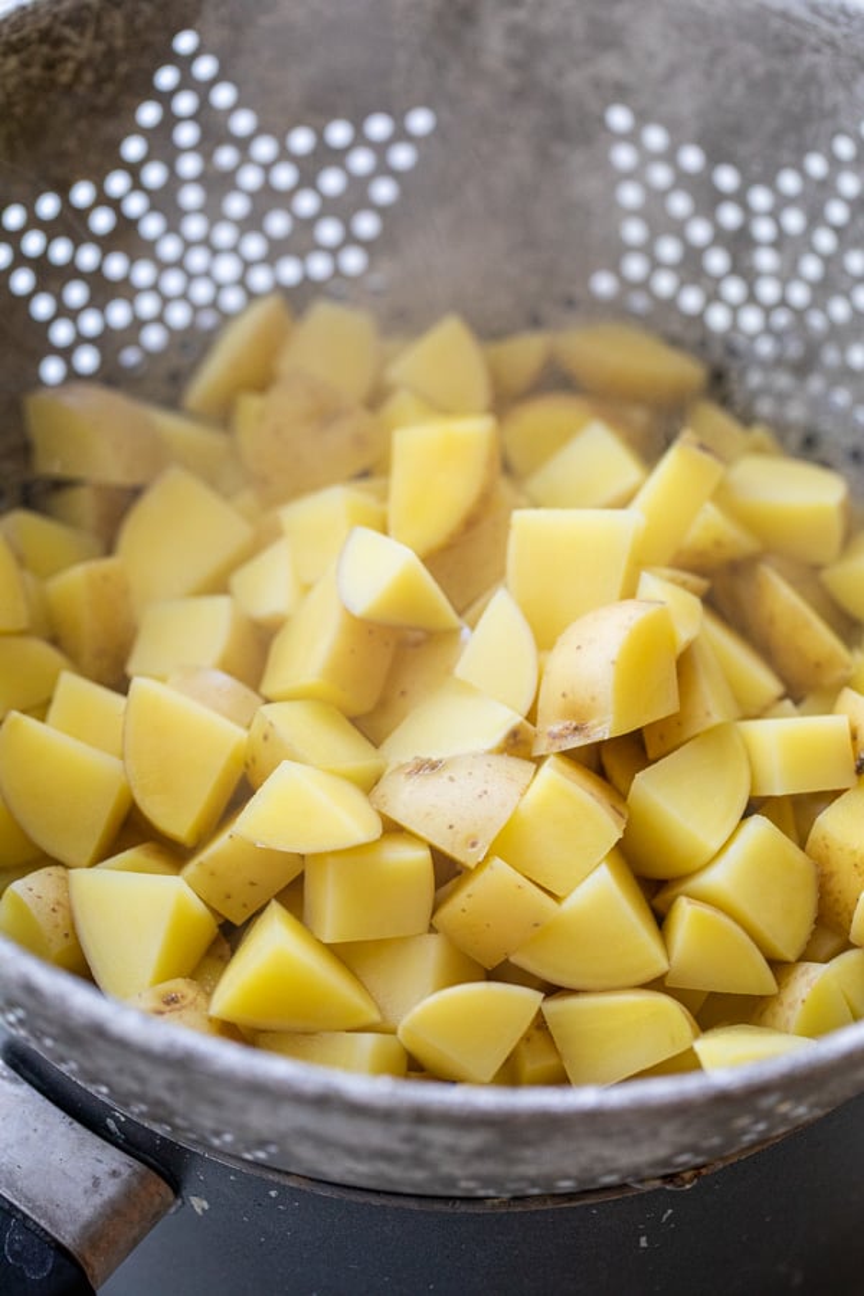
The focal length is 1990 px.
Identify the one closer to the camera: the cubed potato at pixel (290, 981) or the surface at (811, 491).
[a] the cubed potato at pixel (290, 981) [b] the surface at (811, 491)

a

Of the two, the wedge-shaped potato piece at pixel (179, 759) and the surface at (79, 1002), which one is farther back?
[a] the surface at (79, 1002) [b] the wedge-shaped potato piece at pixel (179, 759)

b

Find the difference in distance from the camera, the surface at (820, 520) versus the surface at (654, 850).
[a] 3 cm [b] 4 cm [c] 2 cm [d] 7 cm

d

